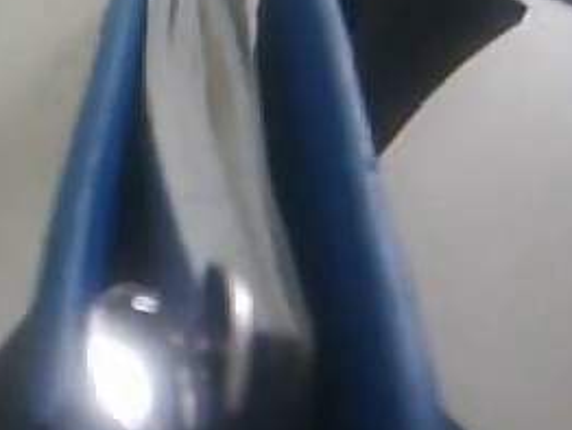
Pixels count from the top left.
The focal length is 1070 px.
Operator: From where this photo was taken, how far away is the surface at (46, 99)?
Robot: Roughly 54 cm.
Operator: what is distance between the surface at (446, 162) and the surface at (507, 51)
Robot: Best guess: 10 cm.
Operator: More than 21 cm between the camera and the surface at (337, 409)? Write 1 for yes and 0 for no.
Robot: 0
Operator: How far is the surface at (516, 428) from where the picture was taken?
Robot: Close to 46 cm.
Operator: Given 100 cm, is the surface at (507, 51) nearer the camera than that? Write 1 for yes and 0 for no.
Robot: 1
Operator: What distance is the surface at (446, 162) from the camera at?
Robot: I'd estimate 55 cm.
